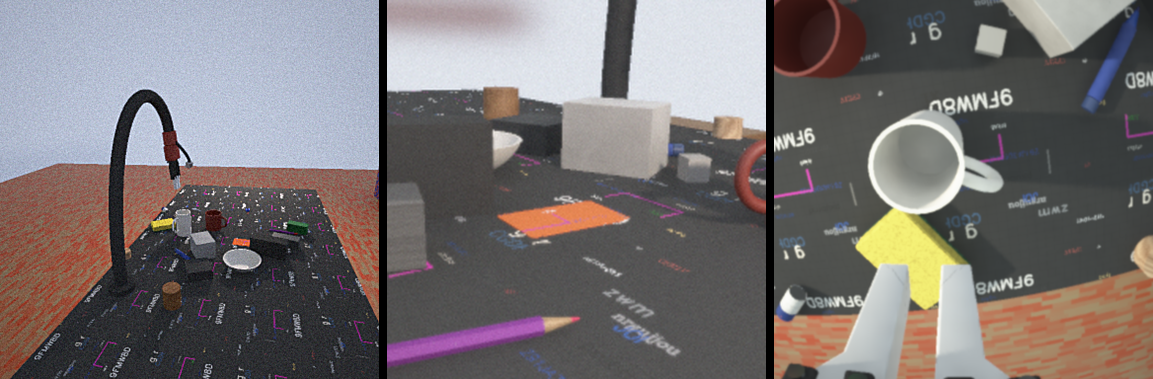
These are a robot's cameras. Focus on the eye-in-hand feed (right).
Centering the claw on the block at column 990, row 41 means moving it 43 millimeters right and 93 millimeters up.
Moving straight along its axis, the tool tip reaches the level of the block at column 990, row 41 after 206 millimeters.
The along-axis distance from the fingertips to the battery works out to 184 millimeters.
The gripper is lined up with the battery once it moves 188 millimeters left and 198 millimeters down.
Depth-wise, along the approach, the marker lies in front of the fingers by 211 millimeters.
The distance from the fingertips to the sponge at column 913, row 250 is 217 millimeters.
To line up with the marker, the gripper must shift right.
